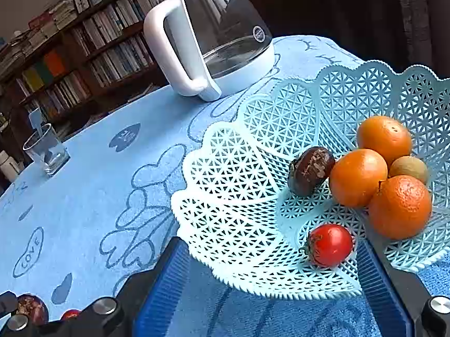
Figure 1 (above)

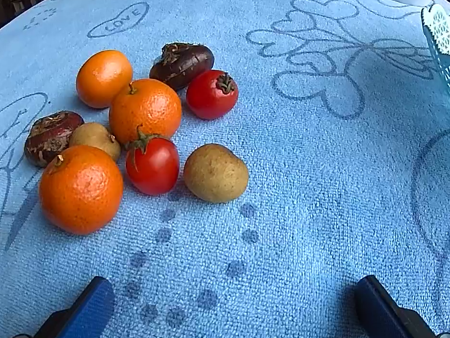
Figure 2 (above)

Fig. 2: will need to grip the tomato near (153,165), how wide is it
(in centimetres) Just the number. 2.6
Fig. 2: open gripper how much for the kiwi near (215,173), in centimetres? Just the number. 2.7
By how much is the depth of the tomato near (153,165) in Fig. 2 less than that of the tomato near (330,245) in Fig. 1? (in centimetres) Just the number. 5.0
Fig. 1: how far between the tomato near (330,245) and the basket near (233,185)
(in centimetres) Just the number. 10.3
